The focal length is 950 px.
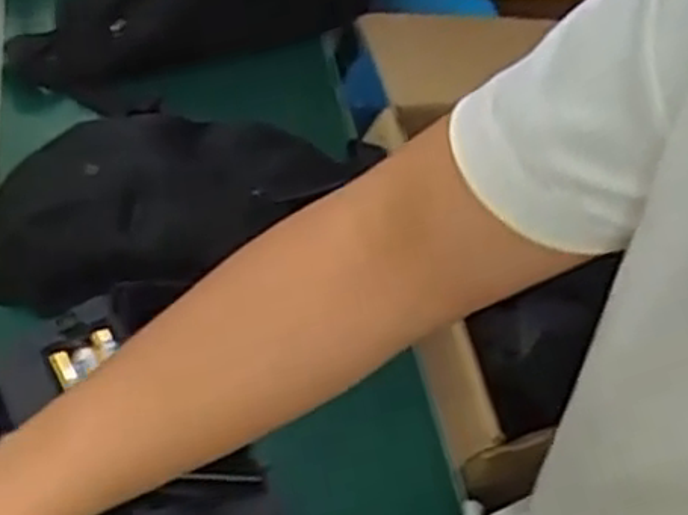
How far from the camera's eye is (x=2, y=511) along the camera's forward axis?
1.251 ft

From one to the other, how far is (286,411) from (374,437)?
0.677 feet

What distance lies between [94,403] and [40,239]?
24.2 centimetres

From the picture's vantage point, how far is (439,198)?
1.278 ft

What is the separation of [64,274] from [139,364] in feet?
0.803

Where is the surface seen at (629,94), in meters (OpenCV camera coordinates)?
(0.088, -0.052, 0.317)

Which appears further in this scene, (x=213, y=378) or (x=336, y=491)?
(x=336, y=491)

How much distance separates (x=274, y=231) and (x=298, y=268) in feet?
0.100

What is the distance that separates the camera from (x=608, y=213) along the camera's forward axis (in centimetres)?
34.6

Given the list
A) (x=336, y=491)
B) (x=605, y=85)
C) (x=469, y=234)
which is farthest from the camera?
(x=336, y=491)

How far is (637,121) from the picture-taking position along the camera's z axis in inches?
12.53

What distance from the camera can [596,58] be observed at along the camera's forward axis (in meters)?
0.329

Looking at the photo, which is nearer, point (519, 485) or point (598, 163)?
point (598, 163)

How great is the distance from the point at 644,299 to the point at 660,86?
0.274 ft

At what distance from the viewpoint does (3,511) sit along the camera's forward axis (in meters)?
0.382

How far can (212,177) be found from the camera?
64.2 centimetres

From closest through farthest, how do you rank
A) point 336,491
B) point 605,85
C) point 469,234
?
1. point 605,85
2. point 469,234
3. point 336,491

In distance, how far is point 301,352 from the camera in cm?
40.2

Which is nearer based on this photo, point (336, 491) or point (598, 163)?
point (598, 163)

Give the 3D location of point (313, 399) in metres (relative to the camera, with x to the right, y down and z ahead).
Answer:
(-0.014, 0.061, 0.422)

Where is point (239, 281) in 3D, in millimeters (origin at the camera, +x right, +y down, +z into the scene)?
(-45, 10, 409)

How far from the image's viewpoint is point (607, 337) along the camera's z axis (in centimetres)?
38.7

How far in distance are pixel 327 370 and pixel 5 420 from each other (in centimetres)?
24.1
